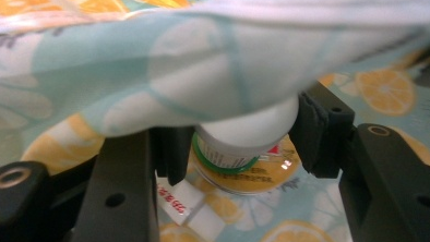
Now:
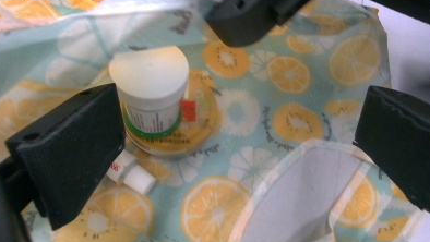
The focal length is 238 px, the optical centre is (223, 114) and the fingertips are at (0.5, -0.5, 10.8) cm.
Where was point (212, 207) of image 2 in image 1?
out of view
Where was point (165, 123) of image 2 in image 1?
[247, 161]
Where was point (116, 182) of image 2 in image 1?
[178, 224]
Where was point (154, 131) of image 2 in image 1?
[231, 167]
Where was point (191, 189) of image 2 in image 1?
[265, 235]
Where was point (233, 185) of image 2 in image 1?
[317, 236]
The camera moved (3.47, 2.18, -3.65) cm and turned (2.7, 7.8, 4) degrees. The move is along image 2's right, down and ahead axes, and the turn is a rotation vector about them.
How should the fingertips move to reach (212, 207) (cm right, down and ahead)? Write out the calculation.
Match in image 1: out of view, so can't triangulate
Depth ~ 17.0 cm
Right of the camera = (x - centre x) * depth / focal length = (212 - 223) * 17.0 / 238 = -0.8 cm
Down from the camera = (y - centre y) * depth / focal length = (207 - 114) * 17.0 / 238 = 6.6 cm
From the fingertips = (right, down, depth) - fingertips = (-0.8, 6.6, 17.0) - (0.5, -0.5, 10.8) = (-1.3, 7.1, 6.2) cm
Would the fingertips close on that exact spot? no
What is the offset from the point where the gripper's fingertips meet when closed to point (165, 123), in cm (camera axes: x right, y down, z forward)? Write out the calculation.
Match in image 1: (247, 161)
Lens distortion: small
Corrected for the turn = (247, 161) rotated by (-2.7, -7.8, -4) degrees = (218, 172)
Disparity in x = 218 - 165 = 53 px
Pixels from centre = 218 - 223 = -5 px
Depth = (focal length * move right - pixels from centre * move ahead) / disparity = (238 * 3.47 - (-5) * (-3.65)) / 53 = (825.86 - 18.25) / 53 = 807.61 / 53 = 15.2 cm
Right of the camera = (x - centre x) * depth / focal length = (165 - 223) * 15.2 / 238 = -3.7 cm
Down from the camera = (y - centre y) * depth / focal length = (123 - 114) * 15.2 / 238 = 0.6 cm
From the fingertips = (right, down, depth) - fingertips = (-3.7, 0.6, 15.2) - (0.5, -0.5, 10.8) = (-4.2, 1.1, 4.4) cm
Would the fingertips close on that exact spot? no
